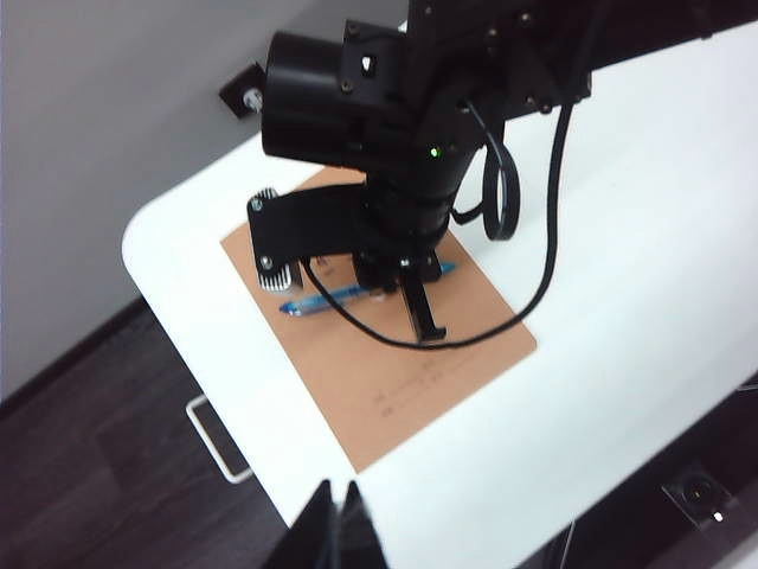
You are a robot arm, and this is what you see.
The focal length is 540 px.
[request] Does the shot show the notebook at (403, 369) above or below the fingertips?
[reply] The notebook at (403, 369) appears above the fingertips in the shot.
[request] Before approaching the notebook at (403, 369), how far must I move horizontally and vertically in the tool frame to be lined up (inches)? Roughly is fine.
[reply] Move 1 inch to the right and 8 inches down.
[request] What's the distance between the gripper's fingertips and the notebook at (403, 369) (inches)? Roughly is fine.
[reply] 14 inches from the fingertips.
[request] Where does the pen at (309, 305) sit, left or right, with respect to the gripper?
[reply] For the pen at (309, 305), it's left.
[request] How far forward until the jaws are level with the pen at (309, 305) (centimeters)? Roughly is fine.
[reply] Looks like 34 centimeters.
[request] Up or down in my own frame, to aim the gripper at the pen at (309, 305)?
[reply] To aim directly at the pen at (309, 305), the end effector must shift, in its own frame, down.
